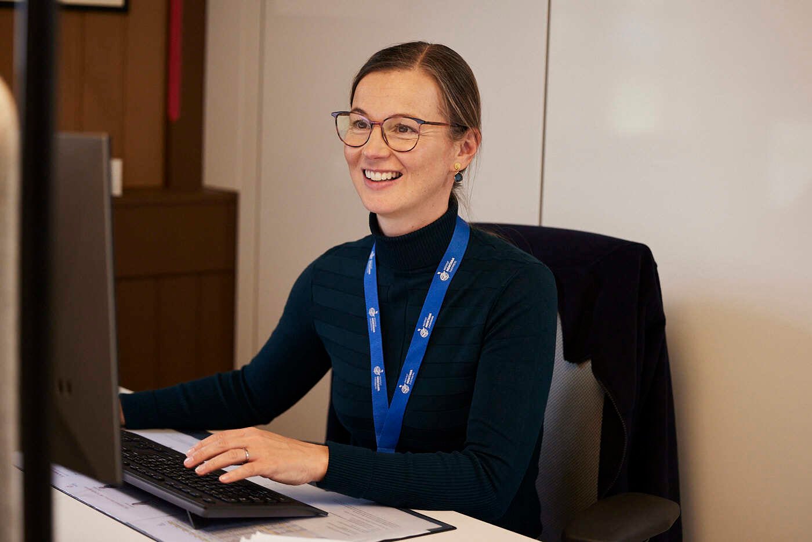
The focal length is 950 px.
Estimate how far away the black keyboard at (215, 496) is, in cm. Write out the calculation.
Endpoints: (120, 432), (325, 516)
Physical size ≈ 27.4 cm
Size in pixels = √((325 - 120)² + (516 - 432)²) = 222 px
Distance from the camera = focal length × physical size / size in pixels = 950 × 27.4 / 222 = 117.3 cm
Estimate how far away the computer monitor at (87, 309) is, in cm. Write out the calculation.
Endpoints: (74, 133), (87, 475)
Physical size ≈ 32.2 cm
Size in pixels = √((87 - 74)² + (475 - 133)²) = 342 px
Distance from the camera = focal length × physical size / size in pixels = 950 × 32.2 / 342 = 89.4 cm
